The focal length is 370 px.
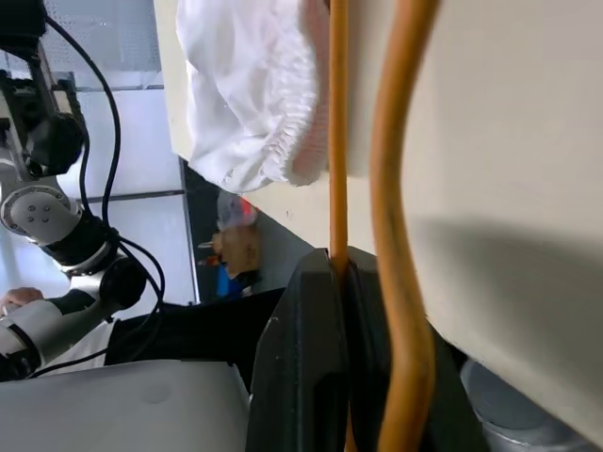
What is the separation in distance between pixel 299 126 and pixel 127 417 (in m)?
0.209

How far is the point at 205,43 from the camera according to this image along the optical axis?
0.256 metres

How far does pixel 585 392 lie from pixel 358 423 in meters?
0.058

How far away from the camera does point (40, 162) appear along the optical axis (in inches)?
9.53

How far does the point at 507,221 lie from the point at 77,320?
41.5 centimetres

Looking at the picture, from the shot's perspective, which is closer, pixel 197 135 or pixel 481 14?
pixel 481 14

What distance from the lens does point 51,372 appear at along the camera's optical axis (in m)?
0.383

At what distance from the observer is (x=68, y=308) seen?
378 mm

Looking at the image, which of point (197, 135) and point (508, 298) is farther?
point (197, 135)

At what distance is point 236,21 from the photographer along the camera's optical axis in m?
0.204

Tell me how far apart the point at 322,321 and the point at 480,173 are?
63mm

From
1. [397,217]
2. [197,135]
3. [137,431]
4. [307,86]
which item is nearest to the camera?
[397,217]

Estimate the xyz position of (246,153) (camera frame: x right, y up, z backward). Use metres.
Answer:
(-0.035, 0.048, -0.249)

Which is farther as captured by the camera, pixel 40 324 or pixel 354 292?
pixel 40 324

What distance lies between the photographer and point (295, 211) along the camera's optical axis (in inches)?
8.95

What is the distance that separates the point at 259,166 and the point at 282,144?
0.043 m

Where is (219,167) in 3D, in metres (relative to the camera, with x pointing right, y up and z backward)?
(-0.061, 0.045, -0.287)

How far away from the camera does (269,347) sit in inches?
2.56

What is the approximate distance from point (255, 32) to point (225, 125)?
0.094 meters

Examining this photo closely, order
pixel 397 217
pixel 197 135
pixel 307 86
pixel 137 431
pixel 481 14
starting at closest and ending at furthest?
pixel 397 217
pixel 481 14
pixel 307 86
pixel 137 431
pixel 197 135

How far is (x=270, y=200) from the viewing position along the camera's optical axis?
25.6 centimetres

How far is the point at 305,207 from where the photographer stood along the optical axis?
214mm

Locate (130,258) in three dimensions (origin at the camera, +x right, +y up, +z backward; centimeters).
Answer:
(-19.0, -3.7, -41.7)
